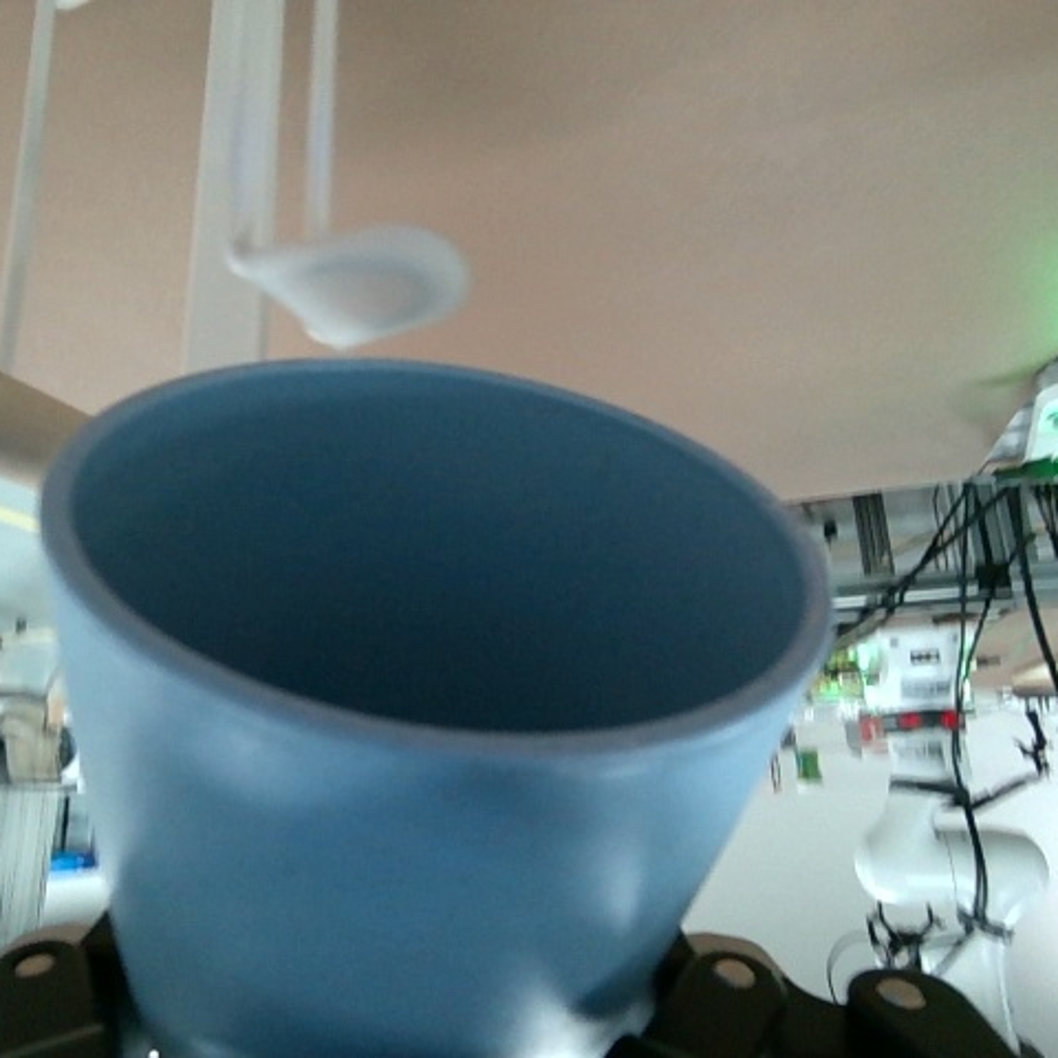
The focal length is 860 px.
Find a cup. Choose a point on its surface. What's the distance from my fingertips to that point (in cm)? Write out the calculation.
Where the fingertips would meet: pixel (398, 861), depth ≈ 16.4 cm
Cup: pixel (426, 752), depth ≈ 6.2 cm
Forward = object depth - fingertip depth = 6.2 - 16.4 = -10.2 cm
Right of the fingertips ≈ 0.8 cm
Down from the fingertips ≈ -4.7 cm
Distance = √(forward² + right² + down²) = √((-10.2)² + 0.8² + (-4.7)²) = 11.3 cm
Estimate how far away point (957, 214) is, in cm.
34.1
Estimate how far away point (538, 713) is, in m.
0.13
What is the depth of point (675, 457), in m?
0.11
